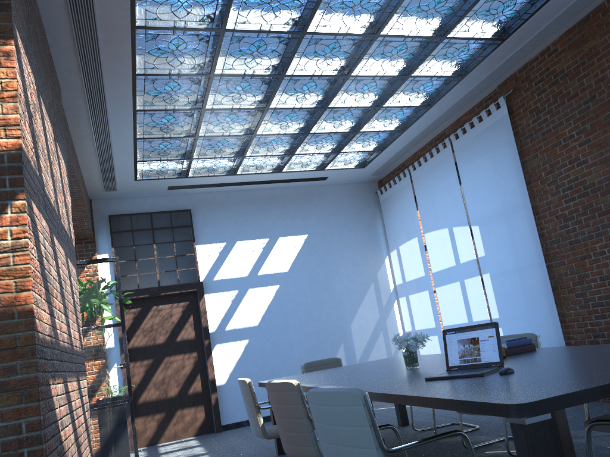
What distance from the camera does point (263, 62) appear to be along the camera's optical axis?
17.7 ft

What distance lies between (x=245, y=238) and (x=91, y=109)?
3.96 meters

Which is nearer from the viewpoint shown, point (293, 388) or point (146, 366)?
point (293, 388)

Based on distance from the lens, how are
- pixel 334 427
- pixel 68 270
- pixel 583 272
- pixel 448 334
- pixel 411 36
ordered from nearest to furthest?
1. pixel 334 427
2. pixel 448 334
3. pixel 68 270
4. pixel 411 36
5. pixel 583 272

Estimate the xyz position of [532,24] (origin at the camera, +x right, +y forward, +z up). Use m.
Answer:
(2.36, 5.49, 2.35)

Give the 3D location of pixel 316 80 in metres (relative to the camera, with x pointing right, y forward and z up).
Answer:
(0.13, 5.94, 1.91)

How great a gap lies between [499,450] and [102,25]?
490 cm

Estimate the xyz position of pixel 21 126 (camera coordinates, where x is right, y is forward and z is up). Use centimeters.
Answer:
(-148, 275, 64)

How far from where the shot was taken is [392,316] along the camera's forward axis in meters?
9.77

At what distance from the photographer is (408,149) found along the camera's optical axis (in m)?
8.69

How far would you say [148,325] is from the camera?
8523mm

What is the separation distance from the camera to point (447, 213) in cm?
806

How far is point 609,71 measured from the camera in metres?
5.30

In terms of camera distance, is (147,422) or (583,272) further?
(147,422)

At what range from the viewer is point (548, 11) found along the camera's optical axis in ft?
17.4

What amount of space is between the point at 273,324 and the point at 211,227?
6.53 feet

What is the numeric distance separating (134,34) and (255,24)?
3.48 feet

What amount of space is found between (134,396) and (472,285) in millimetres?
5419

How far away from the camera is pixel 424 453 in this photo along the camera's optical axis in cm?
483

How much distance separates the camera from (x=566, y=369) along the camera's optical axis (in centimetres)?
267

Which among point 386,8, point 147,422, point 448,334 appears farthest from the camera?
point 147,422

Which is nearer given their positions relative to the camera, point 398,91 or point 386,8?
point 386,8

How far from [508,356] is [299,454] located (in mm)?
1696
